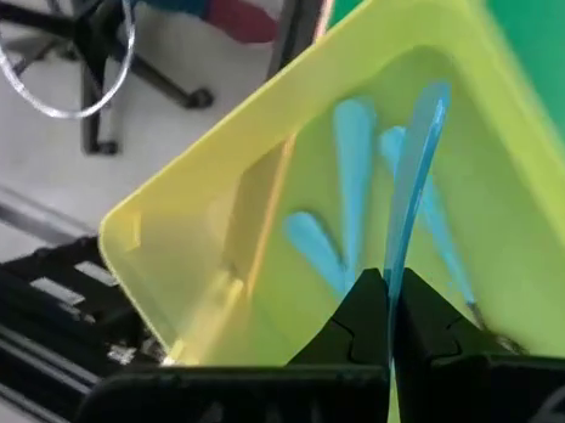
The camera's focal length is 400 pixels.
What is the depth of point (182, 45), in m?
1.10
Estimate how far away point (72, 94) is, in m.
1.23
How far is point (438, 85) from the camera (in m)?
0.19
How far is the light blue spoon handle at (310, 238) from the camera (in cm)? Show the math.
Physical size ≈ 4.6 cm
Edge pixels: (289, 215), (343, 275)
Size in pixels = √((343 − 289)² + (275 − 215)²) = 81 px
Depth = focal length × physical size ÷ size in pixels = 400 × 4.6 ÷ 81 = 22.7 cm
